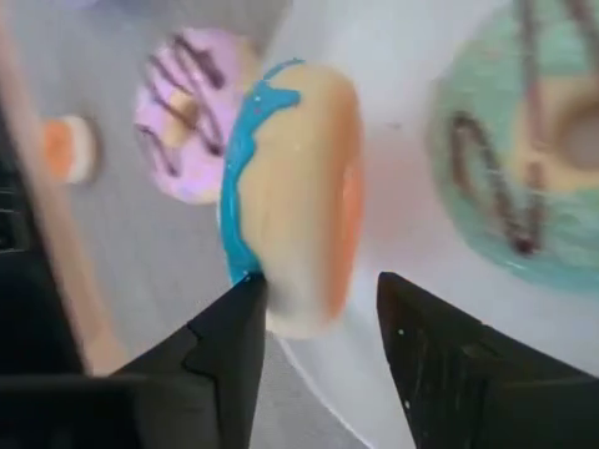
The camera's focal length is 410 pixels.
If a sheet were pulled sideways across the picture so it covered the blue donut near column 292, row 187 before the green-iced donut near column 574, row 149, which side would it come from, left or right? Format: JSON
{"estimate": "left"}
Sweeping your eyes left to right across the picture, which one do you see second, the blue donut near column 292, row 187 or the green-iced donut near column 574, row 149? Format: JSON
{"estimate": "the green-iced donut"}
